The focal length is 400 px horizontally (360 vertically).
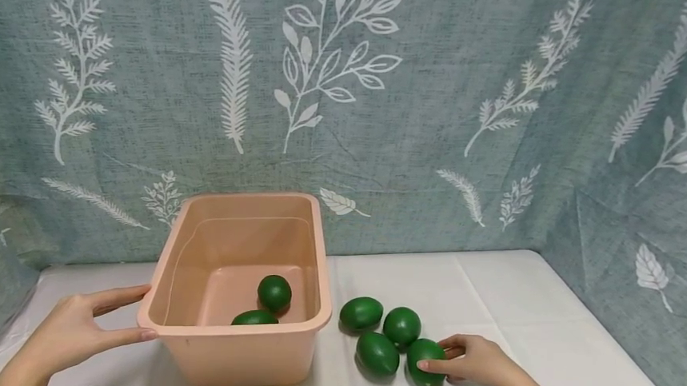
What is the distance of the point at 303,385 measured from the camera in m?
0.542

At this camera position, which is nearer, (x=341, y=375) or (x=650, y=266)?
(x=341, y=375)

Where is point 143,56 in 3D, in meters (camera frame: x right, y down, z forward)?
(-0.254, -0.193, 0.494)

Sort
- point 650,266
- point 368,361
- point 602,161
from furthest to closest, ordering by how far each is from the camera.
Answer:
1. point 602,161
2. point 650,266
3. point 368,361

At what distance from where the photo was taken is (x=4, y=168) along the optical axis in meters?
0.555

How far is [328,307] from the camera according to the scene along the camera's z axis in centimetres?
48.1

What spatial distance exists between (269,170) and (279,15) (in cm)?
25.3

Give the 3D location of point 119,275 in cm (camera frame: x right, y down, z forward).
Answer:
(-42.3, 17.3, 69.7)

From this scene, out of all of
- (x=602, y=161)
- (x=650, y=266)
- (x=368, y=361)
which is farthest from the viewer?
(x=602, y=161)

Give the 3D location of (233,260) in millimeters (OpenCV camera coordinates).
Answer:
(-212, 144, 740)

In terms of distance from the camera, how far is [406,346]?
592 mm

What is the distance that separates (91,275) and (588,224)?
90.1 centimetres

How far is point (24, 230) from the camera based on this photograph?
0.624m

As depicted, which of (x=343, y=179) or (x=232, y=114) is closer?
(x=232, y=114)

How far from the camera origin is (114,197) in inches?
23.88

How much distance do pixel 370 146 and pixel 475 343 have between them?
0.348m

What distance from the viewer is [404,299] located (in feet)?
2.326

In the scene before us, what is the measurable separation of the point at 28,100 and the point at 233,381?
0.501 metres

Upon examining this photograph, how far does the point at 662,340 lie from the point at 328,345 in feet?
1.577

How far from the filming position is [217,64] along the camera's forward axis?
20.55 inches

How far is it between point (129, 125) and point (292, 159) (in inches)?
9.76

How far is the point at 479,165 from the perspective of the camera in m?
0.700

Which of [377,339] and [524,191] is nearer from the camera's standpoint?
[377,339]
